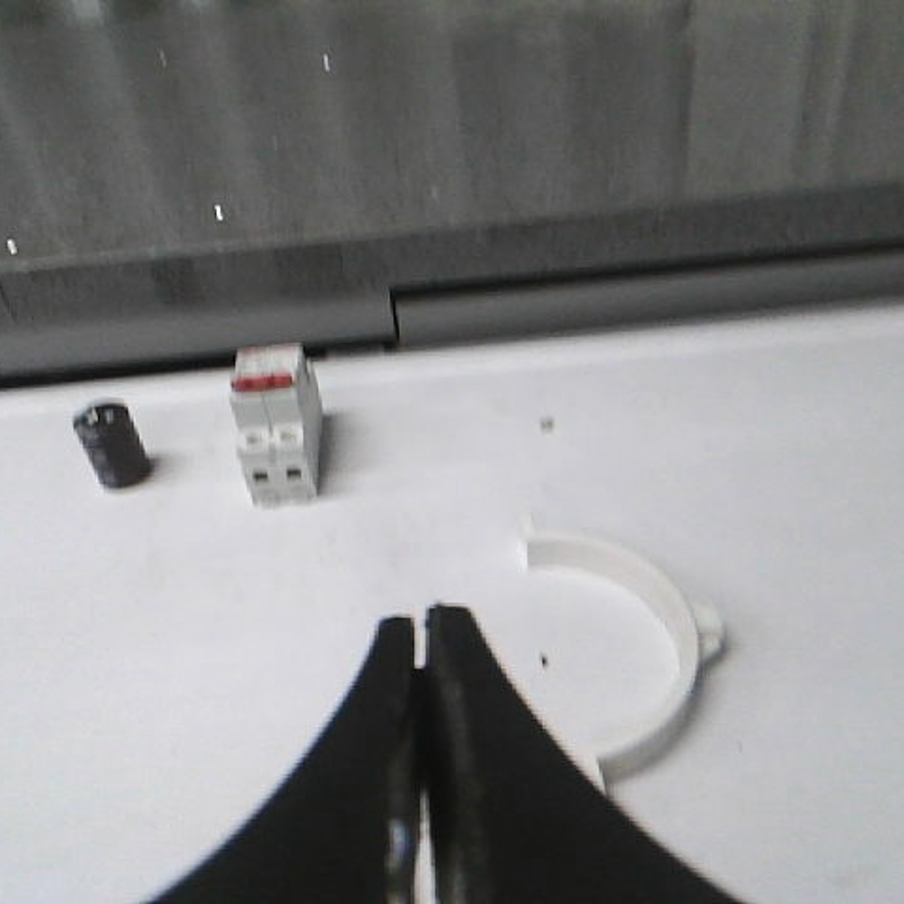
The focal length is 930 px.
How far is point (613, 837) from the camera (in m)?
0.068
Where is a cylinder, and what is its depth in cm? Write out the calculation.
Position in the image: (106, 428)
Edges: (93, 403), (131, 485)
Apparent span = sqrt((131 - 93)^2 + (485 - 403)^2) = 90 px
Actual span: about 5.1 cm
Distance = focal length * actual span / apparent span = 930 * 5.1 / 90 = 52.7 cm
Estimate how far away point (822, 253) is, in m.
0.582
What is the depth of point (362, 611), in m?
0.441
